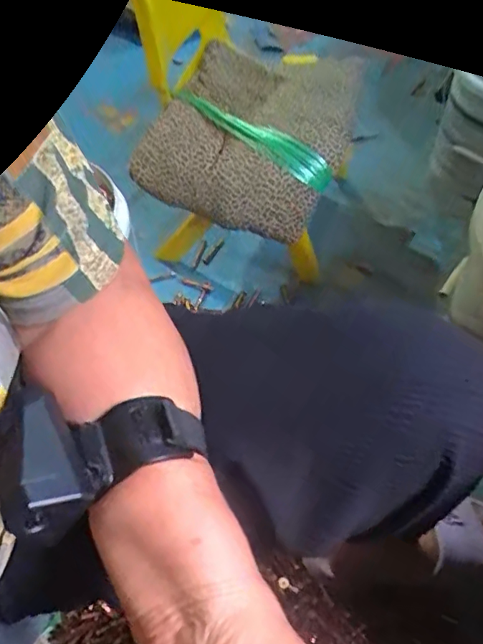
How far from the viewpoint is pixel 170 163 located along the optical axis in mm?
727

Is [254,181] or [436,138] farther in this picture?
[436,138]

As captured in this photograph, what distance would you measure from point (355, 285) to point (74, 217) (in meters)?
0.710

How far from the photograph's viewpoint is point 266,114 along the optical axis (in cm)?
76.6

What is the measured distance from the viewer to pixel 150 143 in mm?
728

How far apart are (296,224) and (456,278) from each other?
27.4cm

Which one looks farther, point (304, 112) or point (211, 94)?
point (211, 94)

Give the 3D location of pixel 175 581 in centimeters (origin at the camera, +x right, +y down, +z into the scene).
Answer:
(-2.8, 10.9, 21.6)

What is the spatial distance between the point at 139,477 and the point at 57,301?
11.0cm

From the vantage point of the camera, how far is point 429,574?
654 mm

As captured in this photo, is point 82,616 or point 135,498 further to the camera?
point 82,616

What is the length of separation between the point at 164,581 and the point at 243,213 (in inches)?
22.18

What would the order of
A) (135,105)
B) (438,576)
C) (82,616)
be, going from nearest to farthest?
1. (82,616)
2. (438,576)
3. (135,105)

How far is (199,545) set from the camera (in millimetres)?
218

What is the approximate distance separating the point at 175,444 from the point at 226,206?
52.2cm

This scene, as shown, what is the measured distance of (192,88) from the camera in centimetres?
83.0

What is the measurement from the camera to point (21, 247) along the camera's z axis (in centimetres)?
25.9

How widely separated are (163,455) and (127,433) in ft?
0.068

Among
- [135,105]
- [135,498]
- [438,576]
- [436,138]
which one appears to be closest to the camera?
[135,498]

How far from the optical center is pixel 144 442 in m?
0.242

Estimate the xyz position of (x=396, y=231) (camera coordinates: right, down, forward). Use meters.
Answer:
(0.305, -0.178, 1.005)

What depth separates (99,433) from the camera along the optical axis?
250mm

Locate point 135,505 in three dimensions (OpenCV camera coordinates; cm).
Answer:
(-4.8, 8.4, 23.2)
